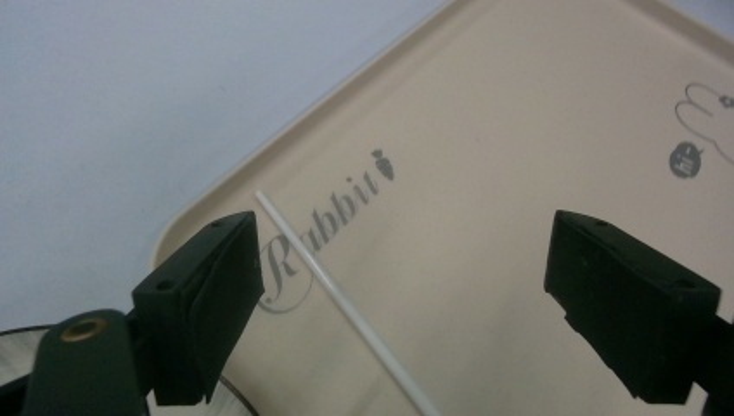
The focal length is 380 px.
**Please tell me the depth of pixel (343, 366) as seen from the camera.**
0.161 m

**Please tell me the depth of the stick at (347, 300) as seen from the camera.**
0.172 m

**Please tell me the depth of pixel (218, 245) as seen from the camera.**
0.078 m

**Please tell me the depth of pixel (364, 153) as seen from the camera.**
0.207 m

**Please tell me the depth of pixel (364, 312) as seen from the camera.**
0.172 m

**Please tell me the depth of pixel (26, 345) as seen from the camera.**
0.124 m

